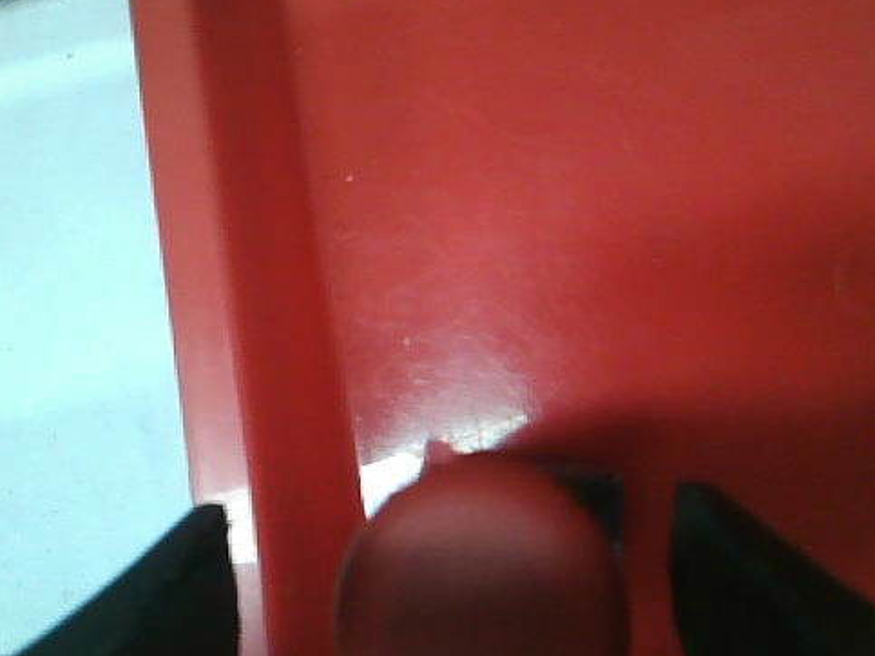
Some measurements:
The gap between the jaw tips and the red tray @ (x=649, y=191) is about 102 millimeters.
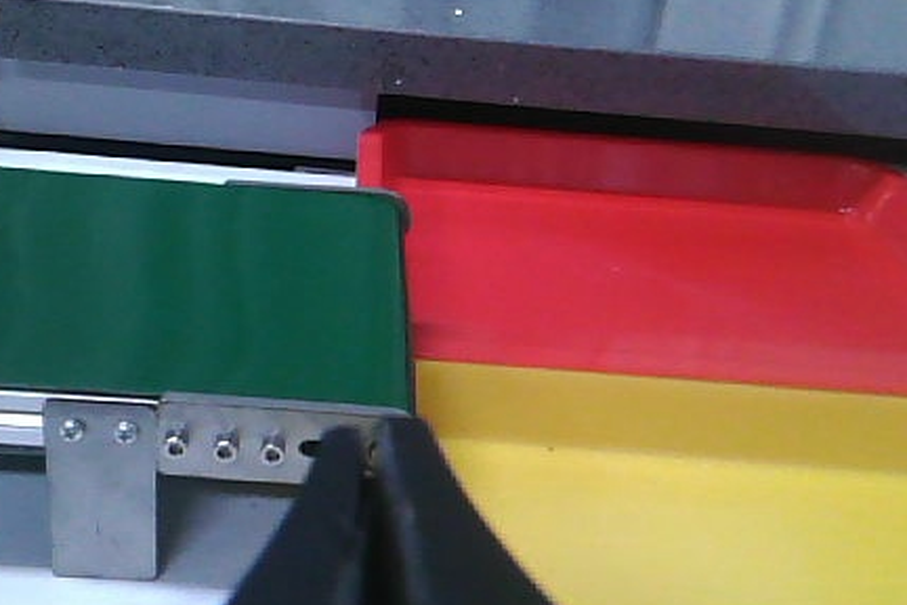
The gap between the jaw tips and the yellow tray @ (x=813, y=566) is about 300 millimeters.
